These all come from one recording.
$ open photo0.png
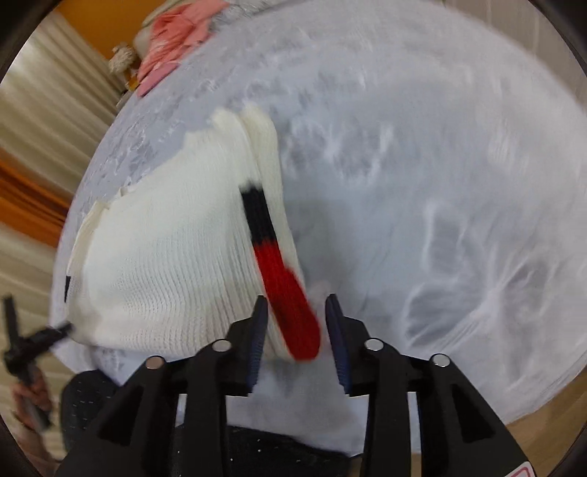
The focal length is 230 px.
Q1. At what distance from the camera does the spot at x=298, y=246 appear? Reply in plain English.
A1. About 0.182m from the camera.

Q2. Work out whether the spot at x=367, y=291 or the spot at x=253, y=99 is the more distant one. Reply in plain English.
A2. The farther one is the spot at x=253, y=99.

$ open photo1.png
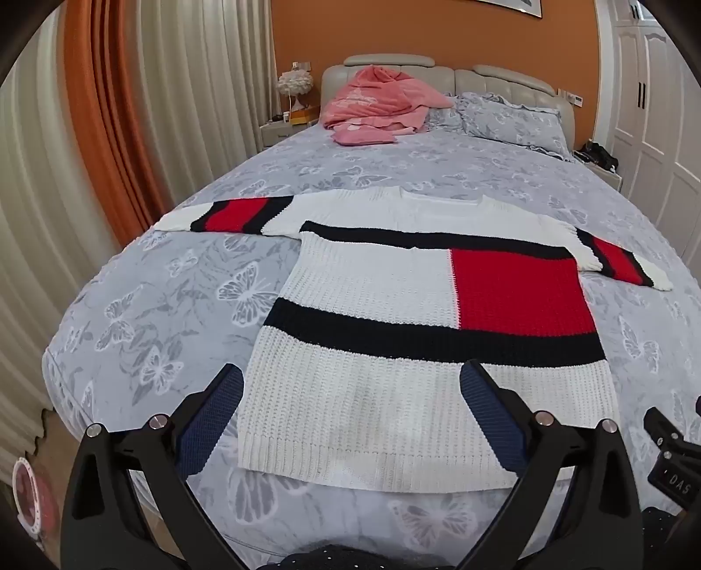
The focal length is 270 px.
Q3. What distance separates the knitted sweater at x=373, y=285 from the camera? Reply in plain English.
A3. Looks like 0.356m.

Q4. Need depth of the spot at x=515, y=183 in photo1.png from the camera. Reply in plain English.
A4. Close to 0.655m.

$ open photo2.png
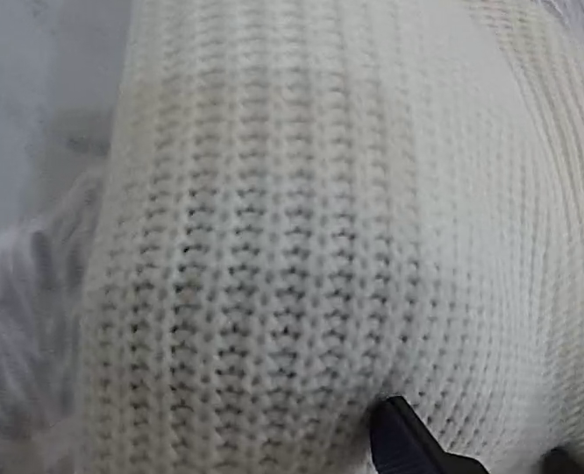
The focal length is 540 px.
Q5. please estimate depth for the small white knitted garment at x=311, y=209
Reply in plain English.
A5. Roughly 0.103m.

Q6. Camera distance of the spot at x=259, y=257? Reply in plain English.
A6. 0.100m or so.

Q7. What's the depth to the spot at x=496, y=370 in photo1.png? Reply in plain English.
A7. The depth is 0.240m.

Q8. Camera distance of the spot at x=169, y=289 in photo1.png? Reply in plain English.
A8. It's about 0.368m away.

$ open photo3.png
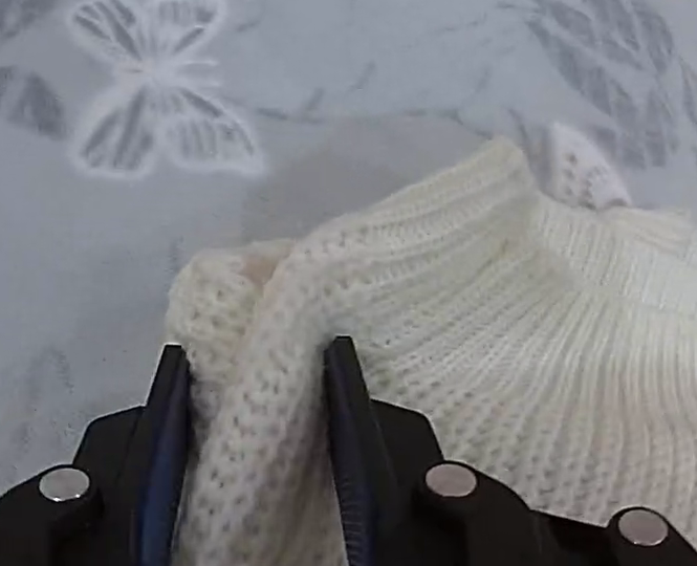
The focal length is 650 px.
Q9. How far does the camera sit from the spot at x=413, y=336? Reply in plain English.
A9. It's 0.146m away.

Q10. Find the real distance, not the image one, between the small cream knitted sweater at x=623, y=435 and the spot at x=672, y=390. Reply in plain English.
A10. Around 0.023m.

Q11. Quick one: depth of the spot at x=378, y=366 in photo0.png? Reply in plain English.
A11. About 0.064m from the camera.

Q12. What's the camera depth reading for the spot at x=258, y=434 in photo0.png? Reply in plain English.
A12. It's roughly 0.127m from the lens.

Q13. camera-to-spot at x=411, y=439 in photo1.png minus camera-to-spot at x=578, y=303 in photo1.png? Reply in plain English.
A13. Looks like -0.083m.

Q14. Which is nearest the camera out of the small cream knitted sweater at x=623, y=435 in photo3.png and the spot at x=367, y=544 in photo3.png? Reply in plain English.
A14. the spot at x=367, y=544 in photo3.png

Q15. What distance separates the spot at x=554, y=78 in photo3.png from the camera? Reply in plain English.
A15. Approximately 0.203m.

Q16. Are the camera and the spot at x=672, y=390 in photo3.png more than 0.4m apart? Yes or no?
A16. no

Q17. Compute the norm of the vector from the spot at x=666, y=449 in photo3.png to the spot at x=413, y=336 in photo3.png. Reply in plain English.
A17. 0.077m or so.

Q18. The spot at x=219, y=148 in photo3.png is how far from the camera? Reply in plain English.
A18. 0.161m, roughly.

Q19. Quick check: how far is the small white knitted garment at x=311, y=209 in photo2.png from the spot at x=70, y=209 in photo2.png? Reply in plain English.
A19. Straight line: 0.075m.

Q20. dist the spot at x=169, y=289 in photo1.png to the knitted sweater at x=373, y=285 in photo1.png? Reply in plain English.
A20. About 0.323m, straight-line.

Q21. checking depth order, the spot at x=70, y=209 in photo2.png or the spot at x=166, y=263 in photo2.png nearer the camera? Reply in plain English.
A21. Looks like the spot at x=166, y=263 in photo2.png.

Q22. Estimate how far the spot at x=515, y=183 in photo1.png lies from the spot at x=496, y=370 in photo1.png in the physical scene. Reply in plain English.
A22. My estimate is 0.664m.

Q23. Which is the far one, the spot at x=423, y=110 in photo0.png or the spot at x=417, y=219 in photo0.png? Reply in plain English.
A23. It would be the spot at x=423, y=110 in photo0.png.

